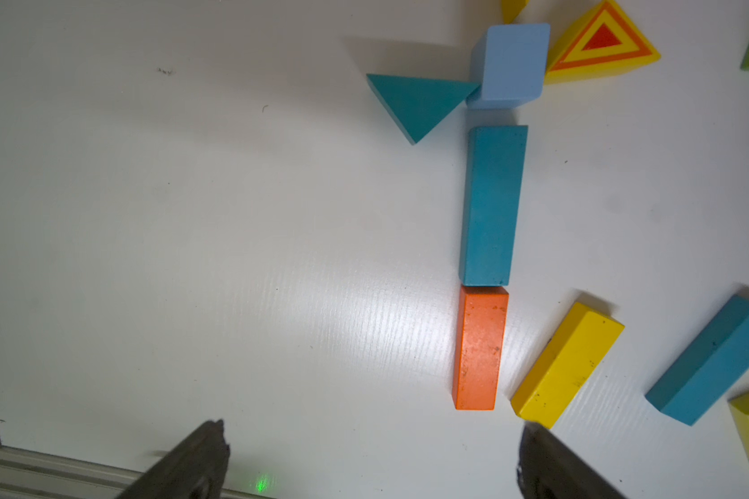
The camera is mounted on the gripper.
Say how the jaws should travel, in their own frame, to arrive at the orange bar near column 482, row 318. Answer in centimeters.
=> In the end effector's own frame, reaching the orange bar near column 482, row 318 takes a move of 7 centimeters to the right, 3 centimeters down and 10 centimeters forward.
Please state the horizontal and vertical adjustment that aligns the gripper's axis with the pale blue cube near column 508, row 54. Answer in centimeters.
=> You'd move 7 centimeters to the right and 11 centimeters up.
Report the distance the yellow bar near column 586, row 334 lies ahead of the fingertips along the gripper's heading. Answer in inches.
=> It's 4 inches.
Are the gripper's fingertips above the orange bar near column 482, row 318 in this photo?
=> No.
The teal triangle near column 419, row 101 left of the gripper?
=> no
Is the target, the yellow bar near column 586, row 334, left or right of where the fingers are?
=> Looks like right.
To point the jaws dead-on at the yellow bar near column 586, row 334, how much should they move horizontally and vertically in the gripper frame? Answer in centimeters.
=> In gripper coordinates, pointing the fingers straight at the yellow bar near column 586, row 334 calls for a shift of 15 centimeters to the right and 4 centimeters down.
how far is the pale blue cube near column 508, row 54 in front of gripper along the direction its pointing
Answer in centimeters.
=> 11 centimeters from the fingertips.
